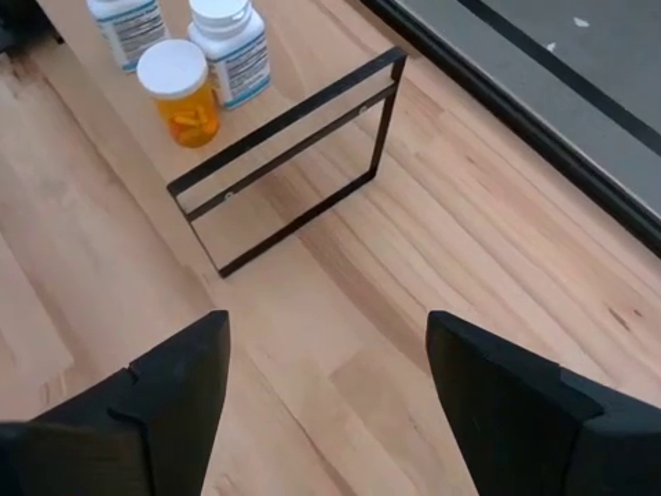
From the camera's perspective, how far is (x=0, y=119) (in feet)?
1.676

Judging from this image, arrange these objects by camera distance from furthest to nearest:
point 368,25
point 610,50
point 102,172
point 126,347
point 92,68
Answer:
point 610,50 → point 368,25 → point 102,172 → point 126,347 → point 92,68

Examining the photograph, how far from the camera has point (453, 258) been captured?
47.6cm

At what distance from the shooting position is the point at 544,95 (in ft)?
5.274

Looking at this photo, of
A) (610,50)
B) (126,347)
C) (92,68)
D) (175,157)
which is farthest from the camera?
(610,50)

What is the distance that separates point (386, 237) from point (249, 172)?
0.196 meters

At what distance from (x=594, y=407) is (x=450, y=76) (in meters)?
0.555

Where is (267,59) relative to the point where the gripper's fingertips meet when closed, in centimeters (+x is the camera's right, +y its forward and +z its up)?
(-5.0, 23.9, 16.6)

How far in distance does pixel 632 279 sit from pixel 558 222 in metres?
0.088

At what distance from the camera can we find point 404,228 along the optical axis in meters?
0.485

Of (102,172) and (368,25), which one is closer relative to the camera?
(102,172)

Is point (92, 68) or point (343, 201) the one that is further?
point (343, 201)

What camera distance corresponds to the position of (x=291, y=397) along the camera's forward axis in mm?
417

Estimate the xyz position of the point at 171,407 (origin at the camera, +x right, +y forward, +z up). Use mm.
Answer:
(-24, 66, -24)

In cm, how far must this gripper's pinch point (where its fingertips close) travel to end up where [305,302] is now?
34.4

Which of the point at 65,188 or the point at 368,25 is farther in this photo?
the point at 368,25

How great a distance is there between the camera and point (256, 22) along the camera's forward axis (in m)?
0.300

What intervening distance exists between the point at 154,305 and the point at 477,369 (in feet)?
1.351

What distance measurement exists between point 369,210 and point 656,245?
11.51 inches

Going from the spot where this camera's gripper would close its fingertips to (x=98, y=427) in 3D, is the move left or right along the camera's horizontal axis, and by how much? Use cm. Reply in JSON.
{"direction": "left", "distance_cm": 2.9}

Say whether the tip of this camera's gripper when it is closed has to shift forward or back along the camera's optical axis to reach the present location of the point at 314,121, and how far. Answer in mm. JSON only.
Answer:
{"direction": "forward", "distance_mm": 223}

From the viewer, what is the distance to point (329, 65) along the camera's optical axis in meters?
0.372

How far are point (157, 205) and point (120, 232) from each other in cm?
4.9

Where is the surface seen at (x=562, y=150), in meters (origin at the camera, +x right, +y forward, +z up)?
(0.251, 0.510, 0.106)

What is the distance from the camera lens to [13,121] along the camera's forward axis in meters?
0.510

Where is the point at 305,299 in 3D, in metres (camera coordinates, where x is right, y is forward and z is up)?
(-0.027, 0.451, -0.052)

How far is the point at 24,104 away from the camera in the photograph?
52.0 centimetres
